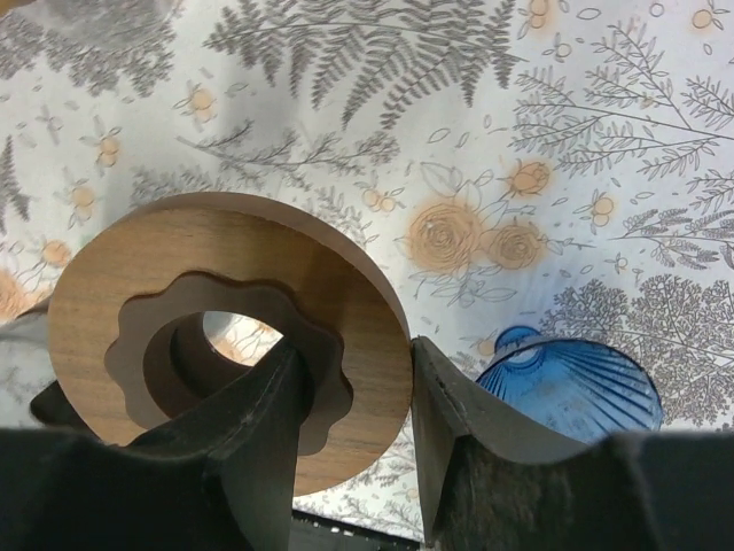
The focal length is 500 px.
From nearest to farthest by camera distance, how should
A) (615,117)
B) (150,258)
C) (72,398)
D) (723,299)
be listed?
(150,258)
(72,398)
(615,117)
(723,299)

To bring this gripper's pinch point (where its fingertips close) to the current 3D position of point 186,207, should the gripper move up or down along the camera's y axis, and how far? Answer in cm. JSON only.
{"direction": "up", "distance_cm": 3.5}

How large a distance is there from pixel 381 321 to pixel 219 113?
19.5cm

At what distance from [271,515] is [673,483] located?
2.98 inches

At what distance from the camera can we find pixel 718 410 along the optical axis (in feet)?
1.052

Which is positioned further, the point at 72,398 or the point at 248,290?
the point at 72,398

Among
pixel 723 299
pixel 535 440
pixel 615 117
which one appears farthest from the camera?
pixel 723 299

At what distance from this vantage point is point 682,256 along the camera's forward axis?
0.284 m

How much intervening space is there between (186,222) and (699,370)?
327mm

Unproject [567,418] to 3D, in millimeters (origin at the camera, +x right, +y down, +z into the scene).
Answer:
(93, 67, 232)

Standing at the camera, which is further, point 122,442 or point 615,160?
point 615,160

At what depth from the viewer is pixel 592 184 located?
272mm

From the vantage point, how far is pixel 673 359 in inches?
12.16

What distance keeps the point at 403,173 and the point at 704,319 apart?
0.202m

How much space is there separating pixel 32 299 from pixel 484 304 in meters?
0.289

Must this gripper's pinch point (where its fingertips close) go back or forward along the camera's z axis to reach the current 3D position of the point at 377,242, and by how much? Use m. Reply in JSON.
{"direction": "forward", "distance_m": 0.141}

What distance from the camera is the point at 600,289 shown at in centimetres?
29.4

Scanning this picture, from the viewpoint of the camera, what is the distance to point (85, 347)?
0.129m

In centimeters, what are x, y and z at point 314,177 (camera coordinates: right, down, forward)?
(-2.9, -5.5, 27.8)

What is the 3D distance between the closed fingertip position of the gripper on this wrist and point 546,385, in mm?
122

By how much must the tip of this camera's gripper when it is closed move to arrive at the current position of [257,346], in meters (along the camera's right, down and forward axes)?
(-0.068, 0.026, 0.172)

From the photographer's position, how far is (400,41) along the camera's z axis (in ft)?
0.822

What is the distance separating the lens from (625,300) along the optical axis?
0.971ft

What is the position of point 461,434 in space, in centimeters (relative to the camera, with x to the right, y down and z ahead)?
(1.4, 2.3, 7.3)

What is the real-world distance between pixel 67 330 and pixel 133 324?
0.019 meters

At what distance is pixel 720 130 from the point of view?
0.259 meters

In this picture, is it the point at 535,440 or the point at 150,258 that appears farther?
the point at 150,258
